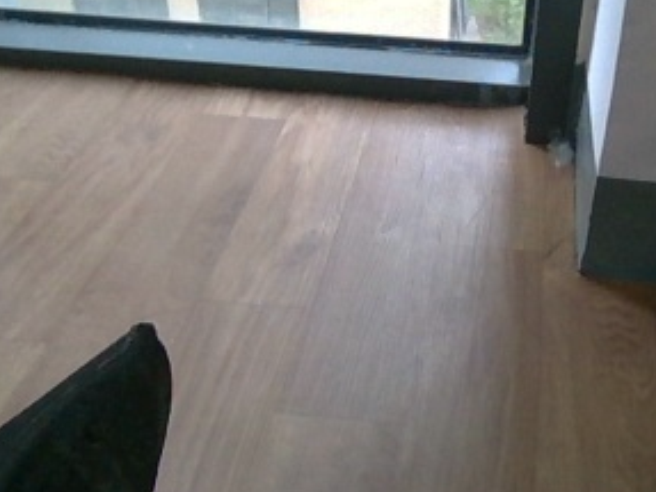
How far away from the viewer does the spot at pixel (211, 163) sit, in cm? 103.1 centimetres
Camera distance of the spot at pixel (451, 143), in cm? 103.8 centimetres
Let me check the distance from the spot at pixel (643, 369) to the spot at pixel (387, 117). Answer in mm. 468 millimetres
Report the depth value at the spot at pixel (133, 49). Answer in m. 1.225 metres
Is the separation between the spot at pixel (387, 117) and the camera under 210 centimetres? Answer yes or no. yes
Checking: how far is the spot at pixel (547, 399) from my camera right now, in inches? 28.7 inches
